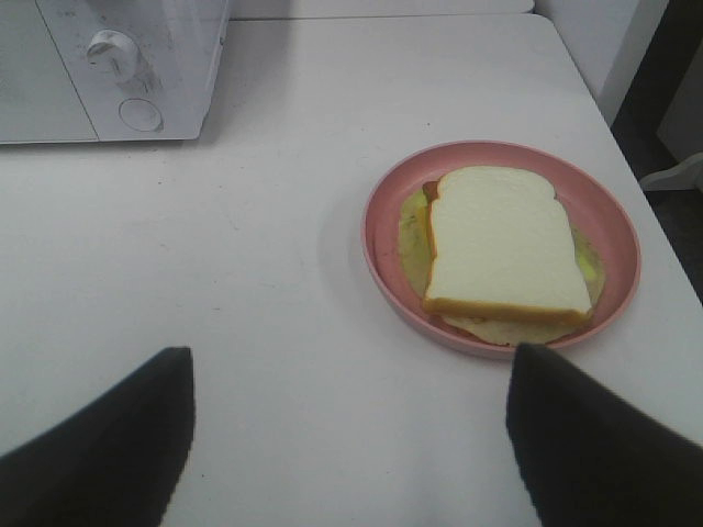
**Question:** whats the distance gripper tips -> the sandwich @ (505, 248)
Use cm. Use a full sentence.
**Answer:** Right now, the sandwich @ (505, 248) is 28.5 centimeters from the gripper tips.

